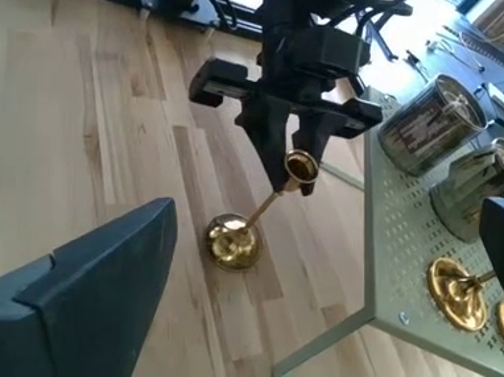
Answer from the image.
How far past the fingertips, in the pointing direction, is the grey-silver cup at (440, 120)?
1: 176 mm
2: 313 mm
3: 99 mm
2
For alignment with the grey-silver cup at (440, 120), would you move the gripper left or right?
1: right
2: left
1
